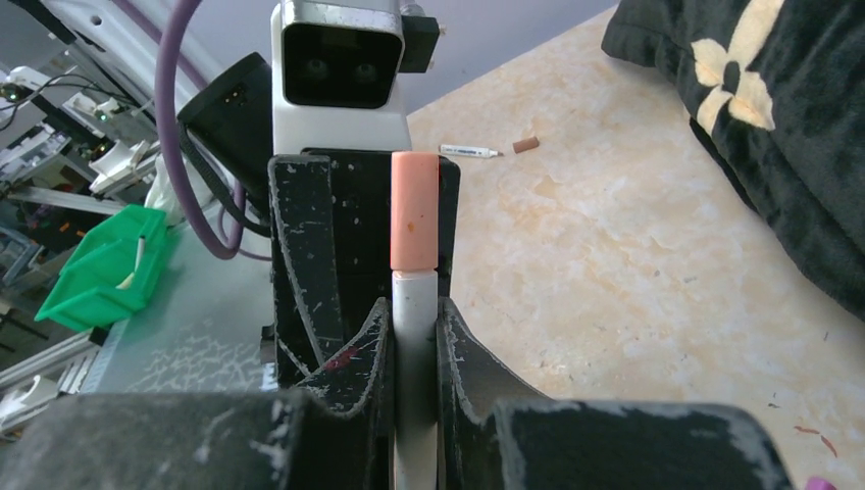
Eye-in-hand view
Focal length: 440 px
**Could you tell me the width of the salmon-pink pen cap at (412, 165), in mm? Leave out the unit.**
12

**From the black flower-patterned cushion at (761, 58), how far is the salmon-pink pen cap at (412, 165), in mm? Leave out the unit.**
322

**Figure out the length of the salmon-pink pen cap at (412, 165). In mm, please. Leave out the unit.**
30

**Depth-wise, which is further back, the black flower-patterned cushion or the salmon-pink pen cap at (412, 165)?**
black flower-patterned cushion

